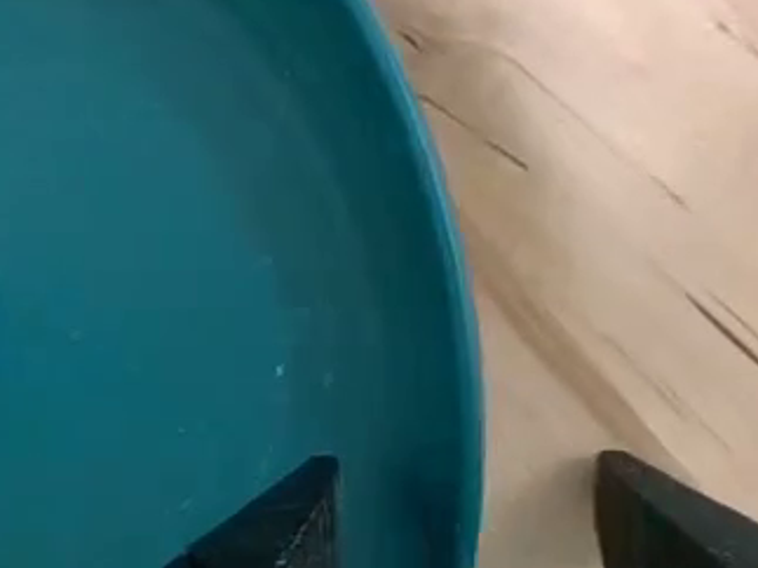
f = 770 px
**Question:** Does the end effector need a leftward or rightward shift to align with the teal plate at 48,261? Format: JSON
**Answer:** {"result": "left"}

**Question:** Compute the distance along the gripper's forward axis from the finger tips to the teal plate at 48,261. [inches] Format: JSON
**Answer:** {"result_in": 1.4}

